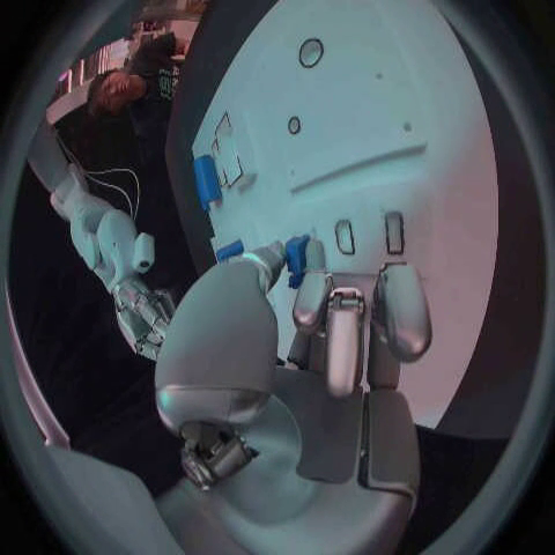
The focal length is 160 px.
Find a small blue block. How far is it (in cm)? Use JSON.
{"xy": [207, 182], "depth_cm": 20.4}
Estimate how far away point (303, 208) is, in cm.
13.5
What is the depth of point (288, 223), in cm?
15.4
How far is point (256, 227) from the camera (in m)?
0.192
